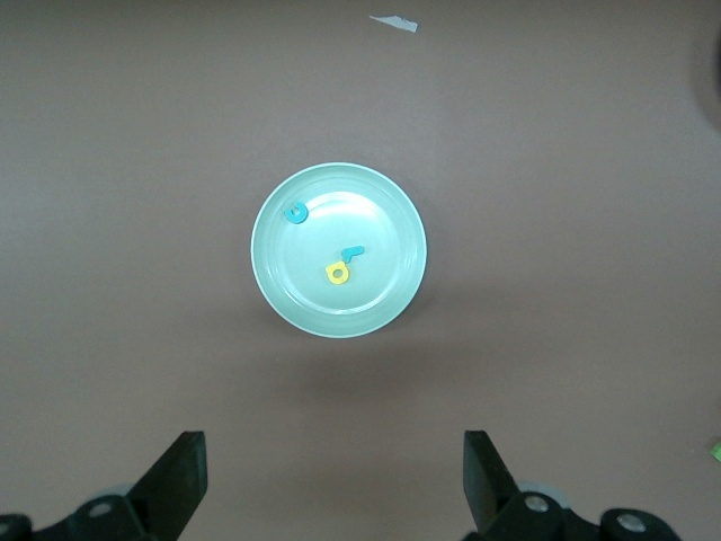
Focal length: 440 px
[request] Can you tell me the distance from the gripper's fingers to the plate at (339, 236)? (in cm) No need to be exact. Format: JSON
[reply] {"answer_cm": 36}
